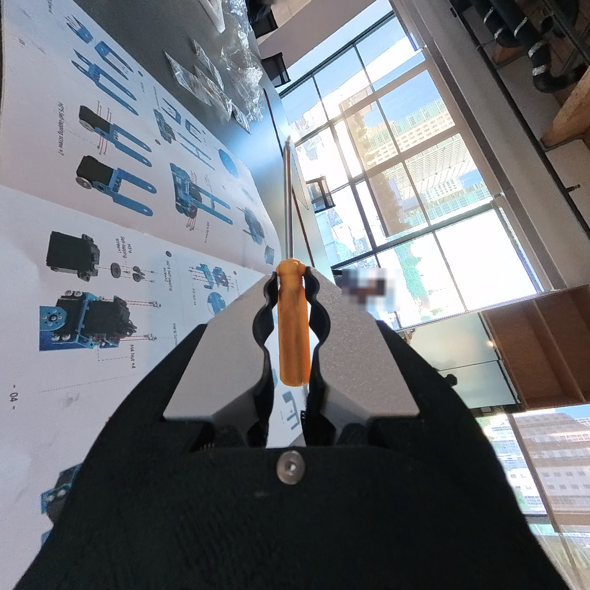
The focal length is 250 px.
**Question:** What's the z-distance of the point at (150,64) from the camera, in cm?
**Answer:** 27.3 centimeters

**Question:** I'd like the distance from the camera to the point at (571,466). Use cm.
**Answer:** 238.3 centimeters

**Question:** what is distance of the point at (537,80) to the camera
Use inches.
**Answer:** 87.6 inches

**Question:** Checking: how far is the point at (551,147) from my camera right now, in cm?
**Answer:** 264.5 centimeters

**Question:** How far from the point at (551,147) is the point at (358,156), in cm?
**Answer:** 225.2 centimeters

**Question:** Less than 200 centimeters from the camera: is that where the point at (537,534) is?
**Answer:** no

